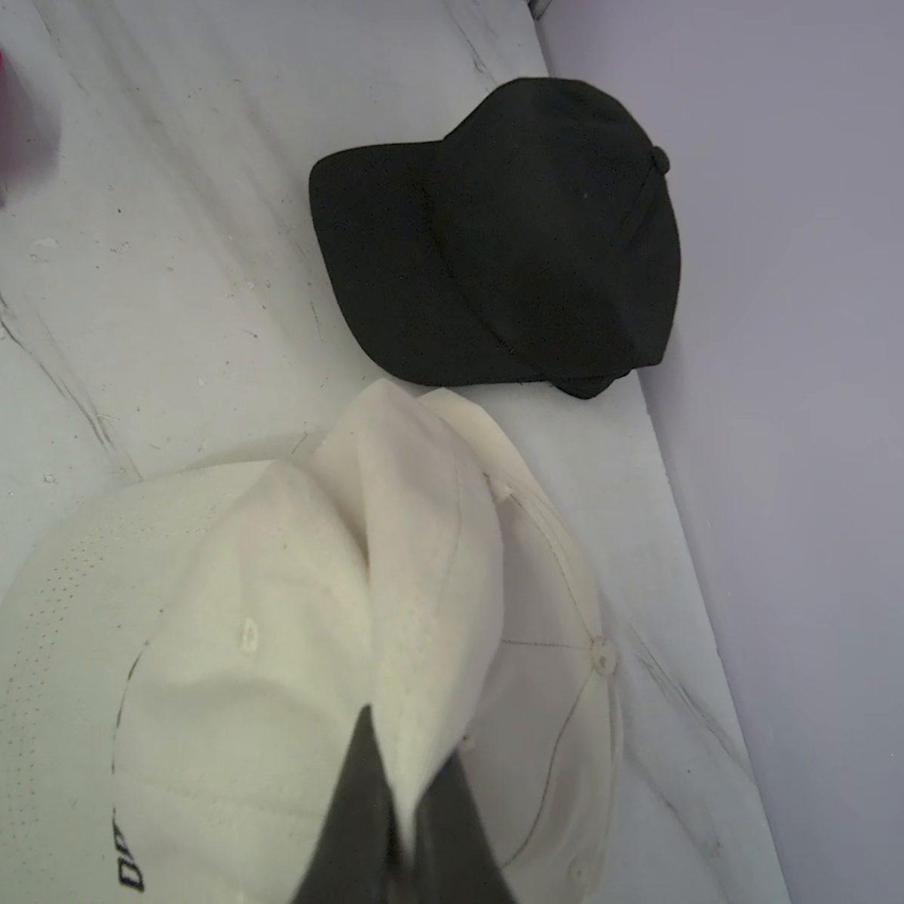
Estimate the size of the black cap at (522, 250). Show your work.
True size ≈ 20.7 cm
Opposite edges: (346, 322), (668, 191)
Size in the image = √((668 − 346)² + (322 − 191)²) = 348 px
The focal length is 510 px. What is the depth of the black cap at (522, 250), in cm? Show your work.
Distance = focal length × true size / size in the image = 510 × 20.7 / 348 = 30.3 cm
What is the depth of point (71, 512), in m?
0.242
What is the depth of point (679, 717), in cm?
33.5
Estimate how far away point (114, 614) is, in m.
0.225
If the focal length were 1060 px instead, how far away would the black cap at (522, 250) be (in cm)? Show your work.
Distance = focal length × true size / size in the image = 1060 × 20.7 / 348 = 63.1 cm
